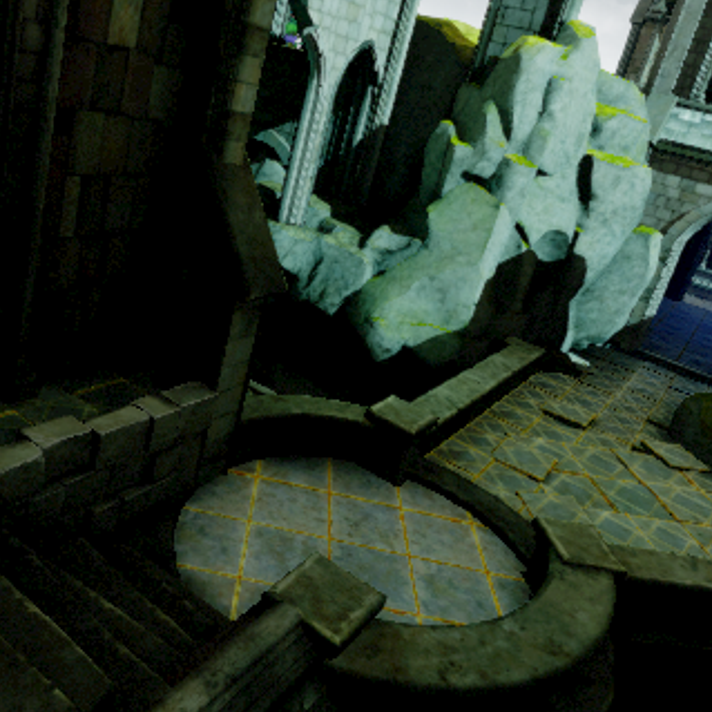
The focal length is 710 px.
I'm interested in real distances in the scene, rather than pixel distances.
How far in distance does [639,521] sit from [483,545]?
136 inches

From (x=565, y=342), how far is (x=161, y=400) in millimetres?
14245

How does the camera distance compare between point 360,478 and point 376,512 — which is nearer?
point 376,512

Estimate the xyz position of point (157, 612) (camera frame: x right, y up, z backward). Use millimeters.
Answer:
(-1987, -2523, -7208)

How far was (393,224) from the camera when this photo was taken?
1926cm

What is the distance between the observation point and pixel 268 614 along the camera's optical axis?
6.85m

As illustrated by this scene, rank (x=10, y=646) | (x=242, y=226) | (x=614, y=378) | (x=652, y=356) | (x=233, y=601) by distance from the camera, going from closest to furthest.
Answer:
1. (x=10, y=646)
2. (x=233, y=601)
3. (x=242, y=226)
4. (x=614, y=378)
5. (x=652, y=356)

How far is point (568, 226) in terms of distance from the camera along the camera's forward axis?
729 inches

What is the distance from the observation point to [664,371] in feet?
71.9

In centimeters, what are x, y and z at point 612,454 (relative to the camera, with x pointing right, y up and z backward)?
(525, -195, -1521)

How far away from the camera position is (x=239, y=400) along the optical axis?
10346 millimetres

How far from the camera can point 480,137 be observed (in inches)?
674

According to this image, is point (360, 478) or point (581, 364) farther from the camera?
point (581, 364)

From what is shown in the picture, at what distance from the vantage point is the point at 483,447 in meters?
13.9

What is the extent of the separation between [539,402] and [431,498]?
6.05 meters

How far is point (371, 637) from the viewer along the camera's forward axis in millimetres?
7373

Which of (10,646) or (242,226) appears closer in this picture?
(10,646)

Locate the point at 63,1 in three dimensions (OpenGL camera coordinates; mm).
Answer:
(-2919, 3557, -6741)

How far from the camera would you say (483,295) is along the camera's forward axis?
1737 cm

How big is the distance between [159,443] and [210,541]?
1505mm

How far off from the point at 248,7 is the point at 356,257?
33.6 feet

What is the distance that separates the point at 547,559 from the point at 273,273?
17.1 feet

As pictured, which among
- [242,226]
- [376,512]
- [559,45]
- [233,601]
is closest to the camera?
[233,601]
